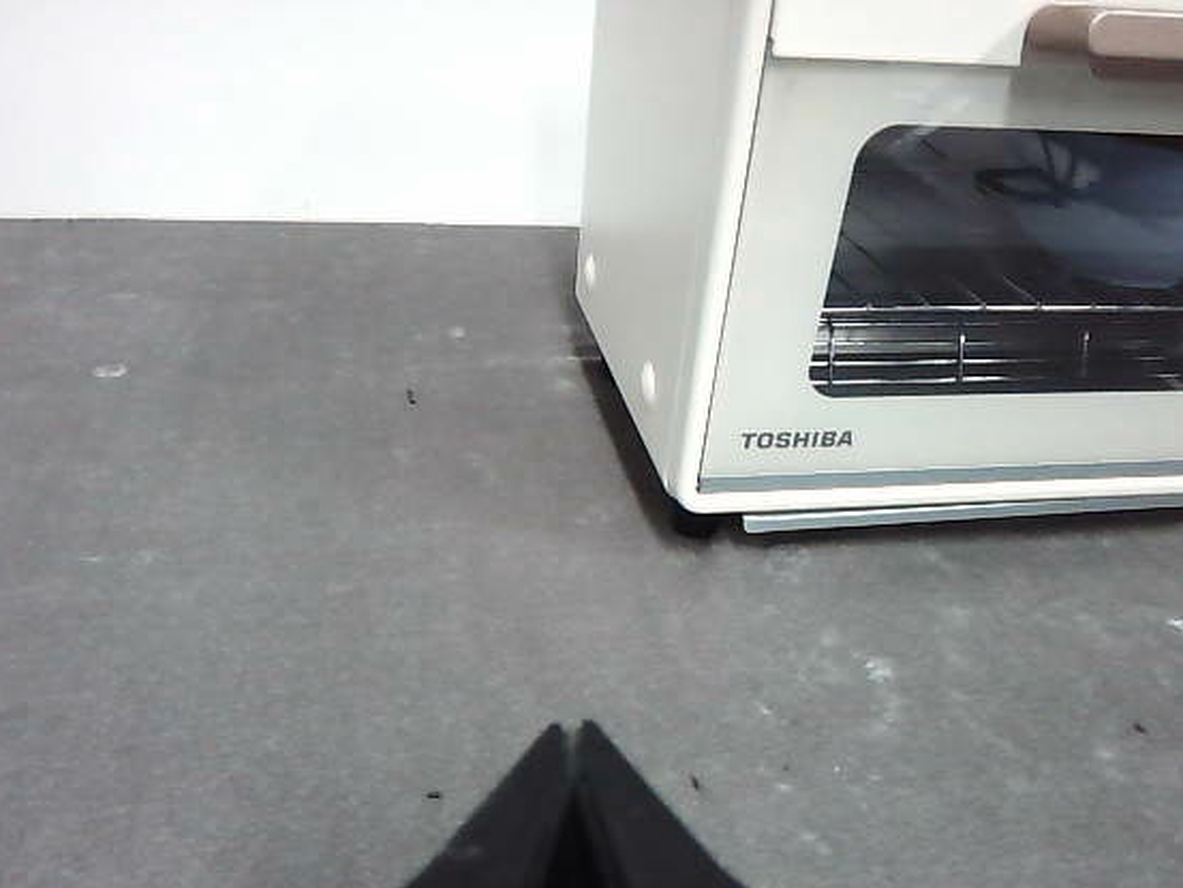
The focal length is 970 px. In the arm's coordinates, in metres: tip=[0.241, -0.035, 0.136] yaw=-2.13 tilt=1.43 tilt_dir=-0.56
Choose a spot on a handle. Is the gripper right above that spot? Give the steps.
Handle: at (1126, 43)
Spot straight below the gripper: below the picture
Offset right in the picture ≈ 0.140 m
Offset up in the picture ≈ 0.189 m
Picture right, in the arm's axes = (cos(yaw), sin(yaw)) = (cos(-2.13), sin(-2.13)) = (-0.531, -0.848)
Picture up, in the arm's axes = (-sin(yaw), cos(yaw)) = (0.848, -0.531)
Move = offset right × picture right + offset up × picture up = 0.140 × (-0.531, -0.848) + 0.189 × (0.848, -0.531) = (0.086, -0.219) m
Goal = tip + move = (0.241, -0.035) + (0.086, -0.219) = (0.327, -0.254) m
Distance to move = √(0.086² + (-0.219)²) = 0.235 m
Lined up (within 0.02 m)? 0.235 ≥ 0.02, so no
